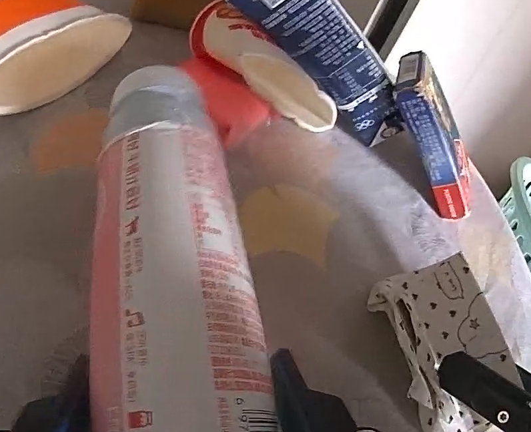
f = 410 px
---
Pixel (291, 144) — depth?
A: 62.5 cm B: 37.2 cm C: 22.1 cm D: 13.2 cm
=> C
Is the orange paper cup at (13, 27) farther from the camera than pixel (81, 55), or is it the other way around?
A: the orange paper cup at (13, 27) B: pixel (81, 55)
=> B
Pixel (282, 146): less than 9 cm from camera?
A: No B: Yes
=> A
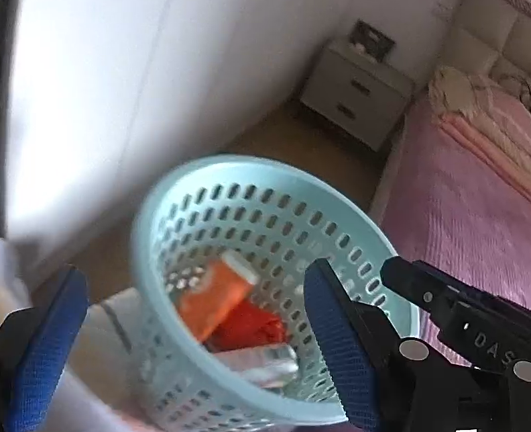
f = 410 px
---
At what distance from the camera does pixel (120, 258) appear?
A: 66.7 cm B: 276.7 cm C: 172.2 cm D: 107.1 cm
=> D
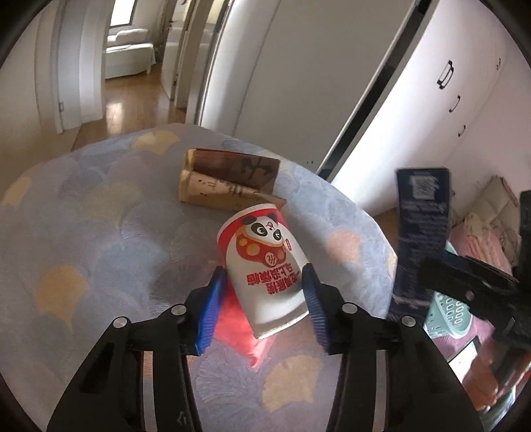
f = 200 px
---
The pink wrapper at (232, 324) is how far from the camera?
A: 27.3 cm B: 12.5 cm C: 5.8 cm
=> B
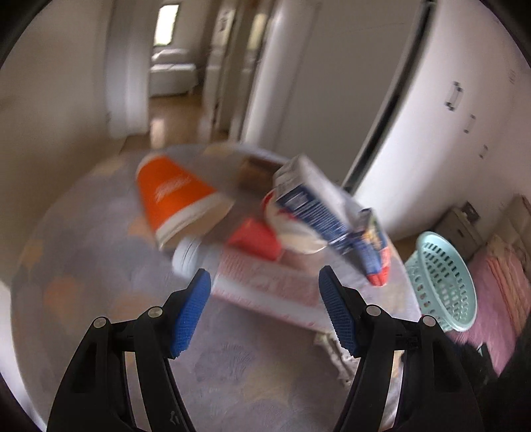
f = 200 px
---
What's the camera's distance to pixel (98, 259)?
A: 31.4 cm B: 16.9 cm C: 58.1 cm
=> B
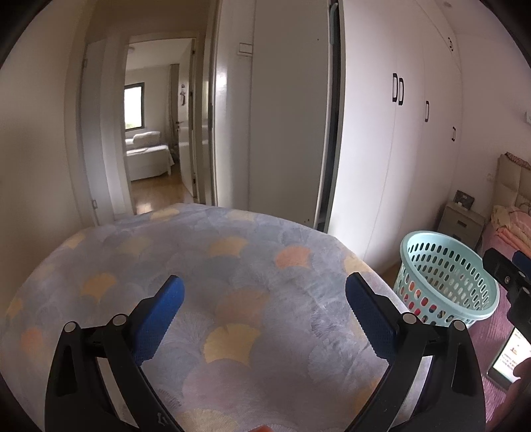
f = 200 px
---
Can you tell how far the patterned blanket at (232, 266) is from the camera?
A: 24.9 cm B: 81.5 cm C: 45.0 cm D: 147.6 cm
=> A
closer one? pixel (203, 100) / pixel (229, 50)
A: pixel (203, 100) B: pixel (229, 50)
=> B
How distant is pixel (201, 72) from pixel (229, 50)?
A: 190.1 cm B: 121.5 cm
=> B
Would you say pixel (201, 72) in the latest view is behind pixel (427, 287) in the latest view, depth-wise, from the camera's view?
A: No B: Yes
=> B
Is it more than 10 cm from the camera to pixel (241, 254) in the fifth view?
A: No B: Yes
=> B
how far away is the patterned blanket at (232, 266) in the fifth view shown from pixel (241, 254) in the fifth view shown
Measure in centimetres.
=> 2.6 cm
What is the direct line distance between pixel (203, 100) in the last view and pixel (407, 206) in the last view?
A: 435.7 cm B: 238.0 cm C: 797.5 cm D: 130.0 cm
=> D
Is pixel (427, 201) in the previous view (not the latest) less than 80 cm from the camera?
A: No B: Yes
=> A
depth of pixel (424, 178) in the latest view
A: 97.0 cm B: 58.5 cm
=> A
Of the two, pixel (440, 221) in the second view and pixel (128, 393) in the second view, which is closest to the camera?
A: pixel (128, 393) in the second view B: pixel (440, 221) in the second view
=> A
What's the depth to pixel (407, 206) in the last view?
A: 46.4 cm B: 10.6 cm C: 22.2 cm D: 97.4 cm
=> D
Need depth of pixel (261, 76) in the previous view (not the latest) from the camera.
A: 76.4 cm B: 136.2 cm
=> A
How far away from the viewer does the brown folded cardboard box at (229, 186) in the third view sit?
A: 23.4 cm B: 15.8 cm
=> B
